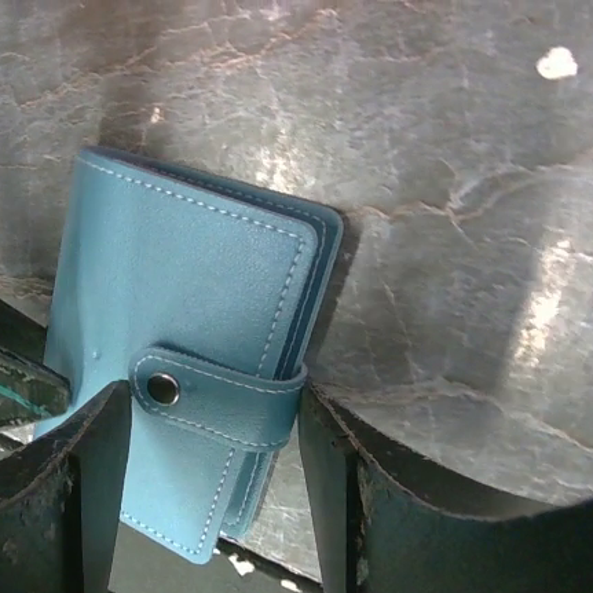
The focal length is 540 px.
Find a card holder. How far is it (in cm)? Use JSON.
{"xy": [190, 282], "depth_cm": 13.9}
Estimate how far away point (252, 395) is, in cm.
13.7
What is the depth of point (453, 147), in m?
0.126
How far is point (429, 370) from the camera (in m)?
0.139
